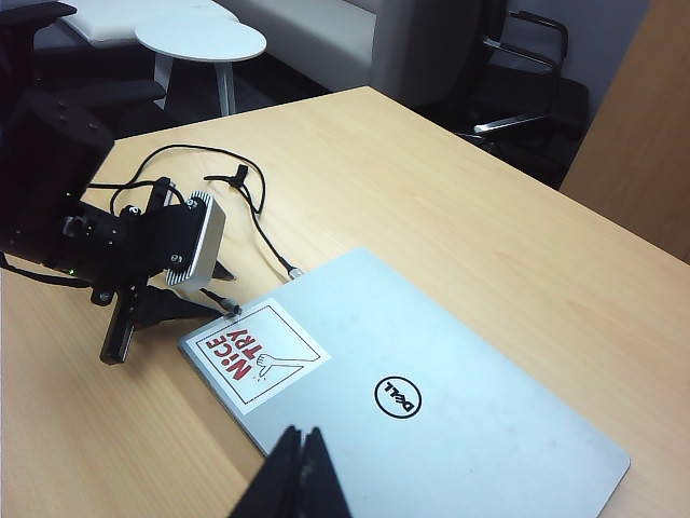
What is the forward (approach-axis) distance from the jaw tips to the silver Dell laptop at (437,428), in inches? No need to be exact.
8 inches
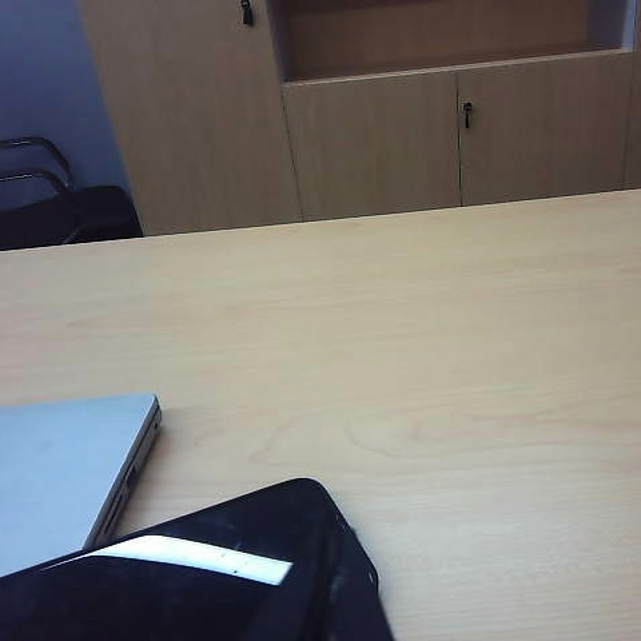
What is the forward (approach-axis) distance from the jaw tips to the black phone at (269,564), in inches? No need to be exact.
4 inches
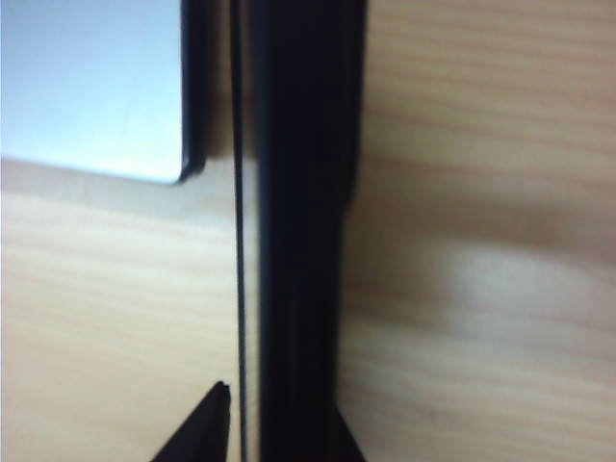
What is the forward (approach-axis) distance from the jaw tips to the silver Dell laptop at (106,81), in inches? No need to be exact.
2 inches
